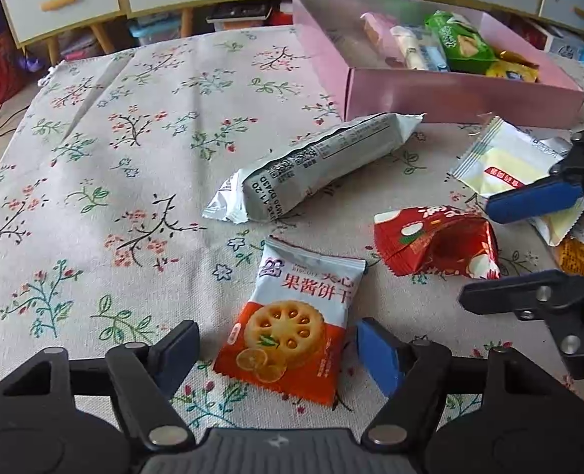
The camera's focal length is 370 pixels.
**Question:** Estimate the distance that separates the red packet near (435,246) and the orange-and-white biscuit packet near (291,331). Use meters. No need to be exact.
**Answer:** 0.08m

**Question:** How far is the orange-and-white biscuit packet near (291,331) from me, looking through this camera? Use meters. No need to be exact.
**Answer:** 0.15m

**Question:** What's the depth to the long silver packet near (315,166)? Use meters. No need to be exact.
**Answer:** 0.19m

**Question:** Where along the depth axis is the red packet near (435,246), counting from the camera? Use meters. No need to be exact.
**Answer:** 0.17m

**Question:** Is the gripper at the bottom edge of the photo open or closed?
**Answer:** Open

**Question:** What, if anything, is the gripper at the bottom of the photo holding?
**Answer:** It doesn't appear to be holding anything, though an orange-and-white packet lies between its fingers.

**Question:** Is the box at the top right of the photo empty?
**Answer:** No, it has packets inside

